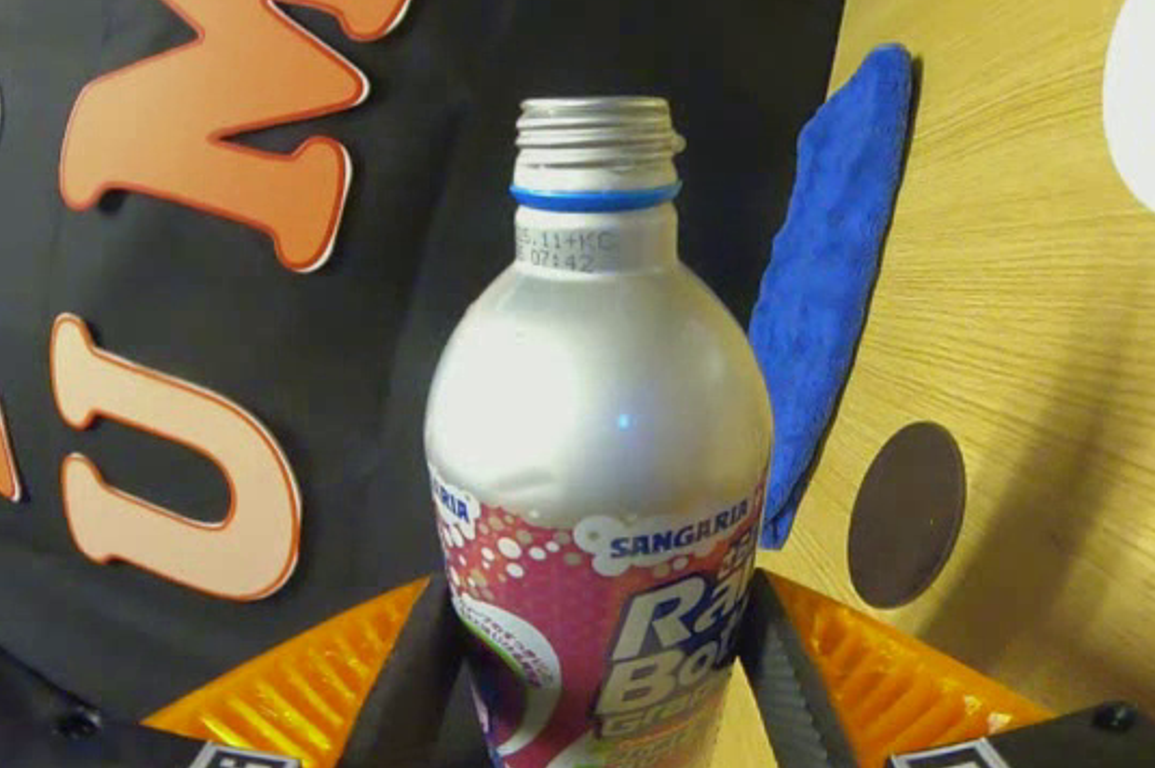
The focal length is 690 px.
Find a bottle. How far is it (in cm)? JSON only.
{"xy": [599, 430], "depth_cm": 9.6}
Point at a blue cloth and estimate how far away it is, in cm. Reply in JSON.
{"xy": [858, 134], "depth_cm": 42.5}
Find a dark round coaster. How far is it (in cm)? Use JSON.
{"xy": [916, 484], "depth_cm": 27.5}
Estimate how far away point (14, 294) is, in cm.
58.5
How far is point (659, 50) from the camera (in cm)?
56.0
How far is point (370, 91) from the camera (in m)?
0.55
